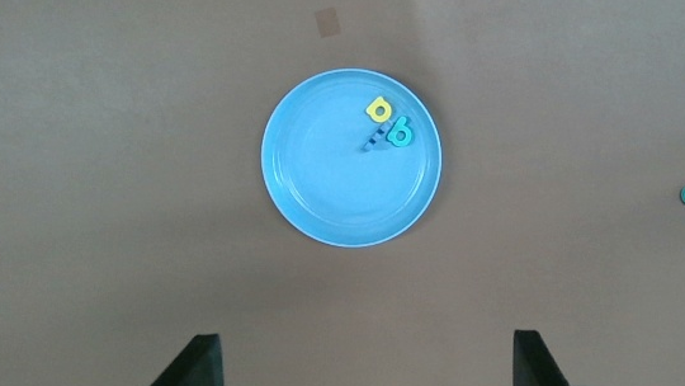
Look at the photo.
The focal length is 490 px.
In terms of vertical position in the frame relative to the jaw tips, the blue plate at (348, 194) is further up.
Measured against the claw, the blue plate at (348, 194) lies left.
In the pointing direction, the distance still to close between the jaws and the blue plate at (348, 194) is 399 mm.
